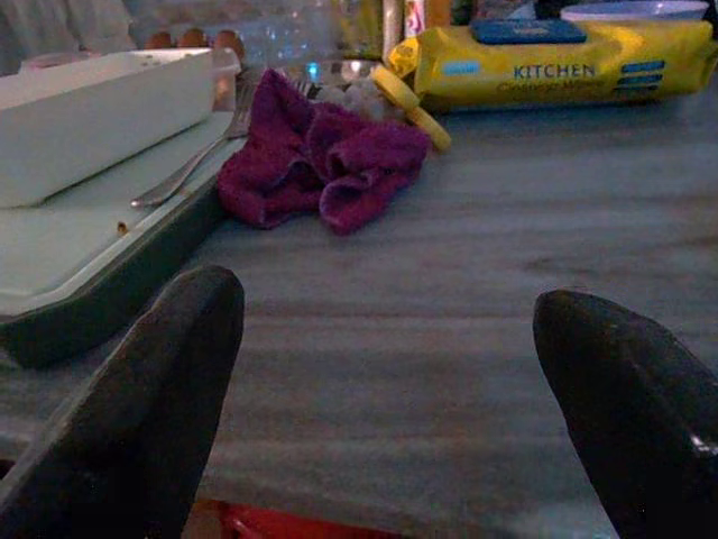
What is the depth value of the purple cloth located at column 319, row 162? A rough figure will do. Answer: ~26 centimeters
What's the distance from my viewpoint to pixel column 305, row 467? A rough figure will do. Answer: ~13 centimeters
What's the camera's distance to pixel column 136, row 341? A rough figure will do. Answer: ~7 centimeters
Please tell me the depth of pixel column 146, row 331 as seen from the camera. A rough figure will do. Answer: ~7 centimeters
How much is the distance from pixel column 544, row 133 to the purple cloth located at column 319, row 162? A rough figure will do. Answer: ~18 centimeters
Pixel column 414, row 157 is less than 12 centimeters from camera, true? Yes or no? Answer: no
